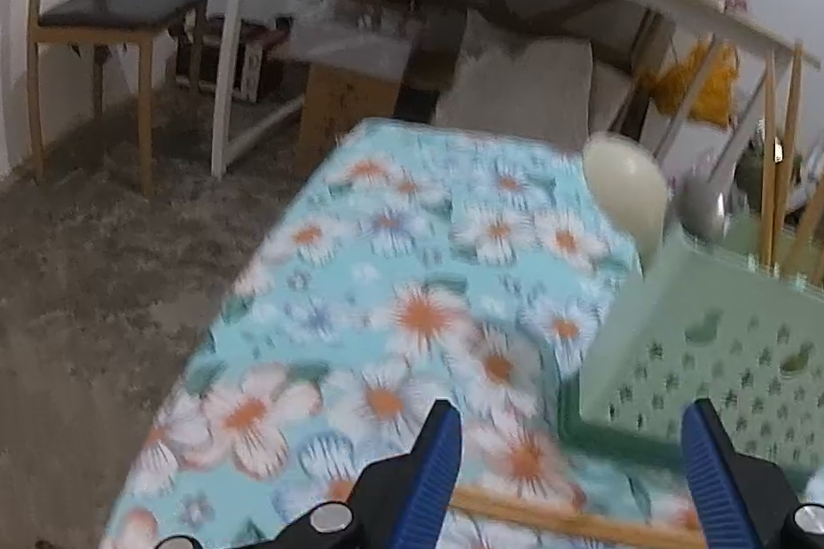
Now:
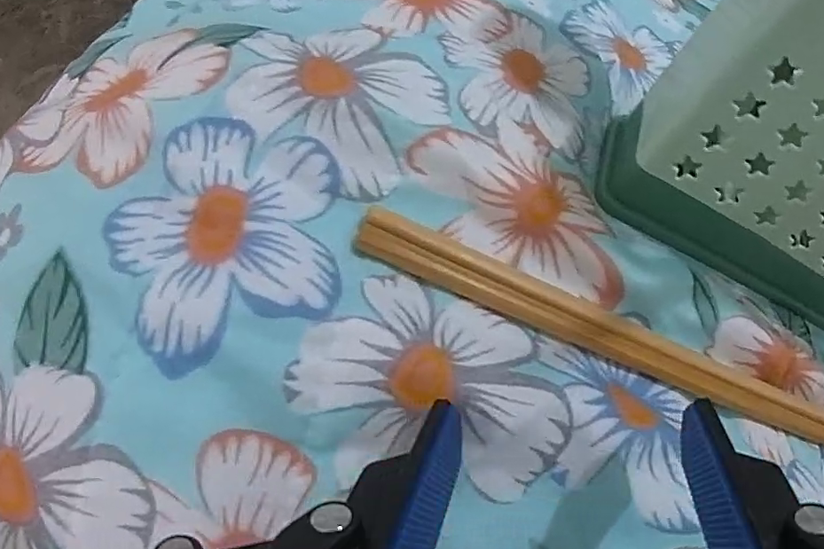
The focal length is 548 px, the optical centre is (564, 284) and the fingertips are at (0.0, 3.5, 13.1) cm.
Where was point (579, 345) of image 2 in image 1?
[566, 532]
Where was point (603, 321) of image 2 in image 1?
[576, 518]
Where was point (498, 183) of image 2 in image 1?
[499, 451]
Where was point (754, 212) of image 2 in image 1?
[663, 427]
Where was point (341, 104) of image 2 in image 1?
[398, 417]
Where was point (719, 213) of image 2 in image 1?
[639, 436]
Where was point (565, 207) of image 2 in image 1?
[541, 455]
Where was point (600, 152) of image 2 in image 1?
[557, 408]
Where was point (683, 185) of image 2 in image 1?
[613, 425]
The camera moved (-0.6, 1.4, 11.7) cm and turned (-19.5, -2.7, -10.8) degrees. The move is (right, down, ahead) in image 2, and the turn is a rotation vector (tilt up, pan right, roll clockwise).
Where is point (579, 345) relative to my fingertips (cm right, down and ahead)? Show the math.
In image 1: (566, 532)
Lens distortion: too large to triangulate
Estimated depth ~ 15.7 cm
Right of the camera = (x - centre x) * depth / focal length = (579 - 564) * 15.7 / 548 = 0.4 cm
Down from the camera = (y - centre y) * depth / focal length = (345 - 284) * 15.7 / 548 = 1.7 cm
From the fingertips = (right, down, depth) - fingertips = (0.4, 1.7, 15.7) - (0.0, 3.5, 13.1) = (0.4, -1.8, 2.6) cm
Between the fingers? no
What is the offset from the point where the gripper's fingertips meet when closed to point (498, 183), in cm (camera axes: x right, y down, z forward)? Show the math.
In image 1: (499, 451)
Lens distortion: too large to triangulate
Estimated depth ~ 15.8 cm
Right of the camera = (x - centre x) * depth / focal length = (498 - 564) * 15.8 / 548 = -1.9 cm
Down from the camera = (y - centre y) * depth / focal length = (183 - 284) * 15.8 / 548 = -2.9 cm
From the fingertips = (right, down, depth) - fingertips = (-1.9, -2.9, 15.8) - (0.0, 3.5, 13.1) = (-1.9, -6.4, 2.7) cm
Between the fingers? no
